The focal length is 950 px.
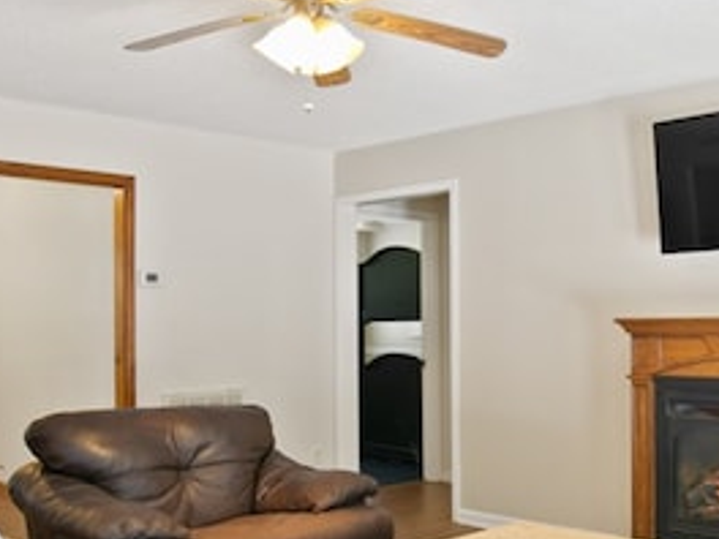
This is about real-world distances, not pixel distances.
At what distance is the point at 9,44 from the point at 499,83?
212 centimetres

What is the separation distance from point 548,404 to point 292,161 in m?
2.37

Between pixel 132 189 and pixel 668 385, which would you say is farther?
pixel 132 189

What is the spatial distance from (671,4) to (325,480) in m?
2.27

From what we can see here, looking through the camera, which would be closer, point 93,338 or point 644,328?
point 644,328

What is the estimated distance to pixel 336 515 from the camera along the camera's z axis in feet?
12.1

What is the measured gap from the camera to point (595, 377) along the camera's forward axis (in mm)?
4807

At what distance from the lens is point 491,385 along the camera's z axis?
211 inches

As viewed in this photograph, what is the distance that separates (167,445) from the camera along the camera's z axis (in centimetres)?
388

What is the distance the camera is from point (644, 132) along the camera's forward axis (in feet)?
15.1

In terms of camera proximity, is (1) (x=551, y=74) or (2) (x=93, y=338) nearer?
(1) (x=551, y=74)

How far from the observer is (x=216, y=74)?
15.0 ft

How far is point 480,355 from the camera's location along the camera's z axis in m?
5.43

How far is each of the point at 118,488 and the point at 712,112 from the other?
3.02 meters

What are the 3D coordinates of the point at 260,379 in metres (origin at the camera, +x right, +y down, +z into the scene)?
(-0.60, 0.70, 6.06)

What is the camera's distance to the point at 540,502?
504 cm

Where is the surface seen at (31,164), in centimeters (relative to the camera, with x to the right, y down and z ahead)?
(-166, -53, 527)

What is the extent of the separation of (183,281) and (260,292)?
0.50 m

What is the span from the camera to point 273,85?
4.75 meters

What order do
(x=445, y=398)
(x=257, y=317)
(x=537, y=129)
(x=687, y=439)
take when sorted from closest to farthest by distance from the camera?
(x=687, y=439) < (x=537, y=129) < (x=257, y=317) < (x=445, y=398)

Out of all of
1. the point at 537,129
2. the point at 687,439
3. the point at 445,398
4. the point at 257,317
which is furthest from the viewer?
the point at 445,398

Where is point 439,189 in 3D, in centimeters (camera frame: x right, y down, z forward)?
(50, -48, 571)

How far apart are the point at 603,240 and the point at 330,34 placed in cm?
228
